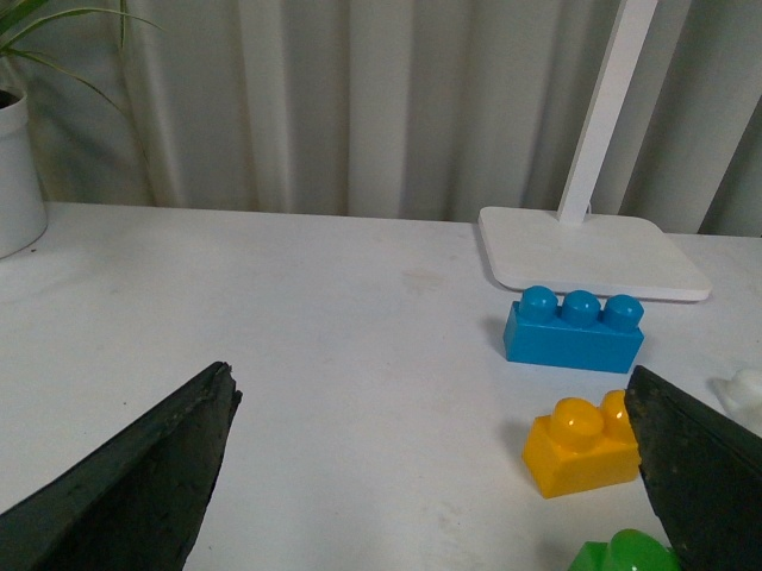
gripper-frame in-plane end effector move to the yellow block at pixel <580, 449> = Right: 98 mm and down: 134 mm
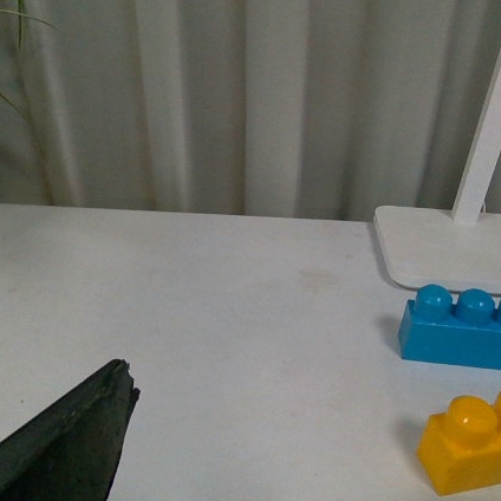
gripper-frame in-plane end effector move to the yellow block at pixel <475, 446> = Right: 98 mm and down: 134 mm
